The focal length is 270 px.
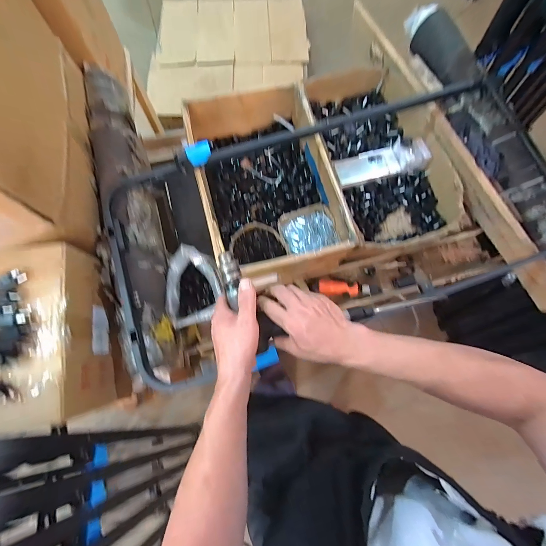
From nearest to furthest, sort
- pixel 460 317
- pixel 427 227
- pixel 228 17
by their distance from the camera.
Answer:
pixel 427 227, pixel 460 317, pixel 228 17

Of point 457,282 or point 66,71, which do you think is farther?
point 457,282

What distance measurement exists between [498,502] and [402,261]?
0.634 m

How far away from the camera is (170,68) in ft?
5.785

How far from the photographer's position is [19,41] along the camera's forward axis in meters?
0.497

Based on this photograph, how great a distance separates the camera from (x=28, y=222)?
0.506 meters

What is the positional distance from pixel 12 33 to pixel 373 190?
0.875 metres

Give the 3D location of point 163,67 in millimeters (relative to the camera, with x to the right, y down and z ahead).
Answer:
(-706, -1322, 1758)

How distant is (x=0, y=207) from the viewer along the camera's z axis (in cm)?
45.9

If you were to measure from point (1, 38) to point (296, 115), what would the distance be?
0.687 metres

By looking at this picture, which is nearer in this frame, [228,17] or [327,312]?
[327,312]

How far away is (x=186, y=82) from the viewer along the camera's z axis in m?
1.767

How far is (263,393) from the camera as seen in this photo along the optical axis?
1082 millimetres

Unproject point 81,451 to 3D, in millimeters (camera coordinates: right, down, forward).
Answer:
(-360, 336, 512)

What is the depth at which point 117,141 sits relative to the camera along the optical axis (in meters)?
0.709

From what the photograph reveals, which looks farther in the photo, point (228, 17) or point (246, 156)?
point (228, 17)

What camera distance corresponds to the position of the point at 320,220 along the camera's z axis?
0.789 meters

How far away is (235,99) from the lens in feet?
2.582

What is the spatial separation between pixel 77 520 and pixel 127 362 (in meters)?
0.271

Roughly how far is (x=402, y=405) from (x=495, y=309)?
2.222 ft

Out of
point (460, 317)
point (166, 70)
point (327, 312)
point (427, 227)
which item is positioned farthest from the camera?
point (166, 70)

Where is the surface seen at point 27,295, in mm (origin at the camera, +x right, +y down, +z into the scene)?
(-476, 43, 530)

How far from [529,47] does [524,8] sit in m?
0.170
